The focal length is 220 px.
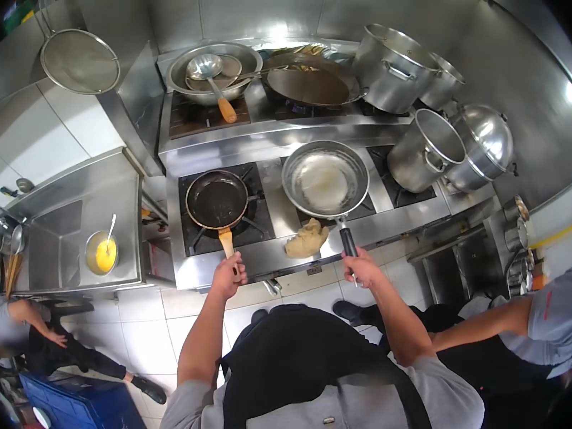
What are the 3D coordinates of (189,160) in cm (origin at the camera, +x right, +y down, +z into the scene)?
(-39.2, -21.8, 81.4)

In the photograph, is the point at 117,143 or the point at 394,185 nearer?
the point at 117,143

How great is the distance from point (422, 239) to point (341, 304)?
97.3cm

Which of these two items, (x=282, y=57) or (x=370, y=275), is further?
(x=282, y=57)

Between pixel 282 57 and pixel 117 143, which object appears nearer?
pixel 117 143

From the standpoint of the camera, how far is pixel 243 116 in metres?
0.77

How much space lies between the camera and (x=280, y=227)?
74.8cm

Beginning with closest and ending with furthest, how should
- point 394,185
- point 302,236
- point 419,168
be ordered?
point 302,236 → point 419,168 → point 394,185

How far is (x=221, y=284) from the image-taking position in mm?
538

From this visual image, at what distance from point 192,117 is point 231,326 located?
4.012 feet

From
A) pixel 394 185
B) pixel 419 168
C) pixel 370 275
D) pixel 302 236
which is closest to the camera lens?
pixel 370 275

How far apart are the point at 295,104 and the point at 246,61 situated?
0.995 ft

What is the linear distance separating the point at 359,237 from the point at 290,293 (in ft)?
2.16

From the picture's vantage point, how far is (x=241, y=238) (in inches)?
27.66

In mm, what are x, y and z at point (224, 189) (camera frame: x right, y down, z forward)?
(-404, -164, 1395)

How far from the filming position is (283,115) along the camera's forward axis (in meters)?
0.83

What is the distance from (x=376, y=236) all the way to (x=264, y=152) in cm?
69.2

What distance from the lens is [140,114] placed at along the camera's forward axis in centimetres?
55.7

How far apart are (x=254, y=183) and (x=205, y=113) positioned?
13.57 inches

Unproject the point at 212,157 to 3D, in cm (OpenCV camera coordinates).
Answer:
(-30.6, -24.1, 86.6)

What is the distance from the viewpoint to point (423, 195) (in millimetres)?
873

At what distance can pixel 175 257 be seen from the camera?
2.184 feet

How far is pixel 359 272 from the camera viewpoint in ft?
1.70
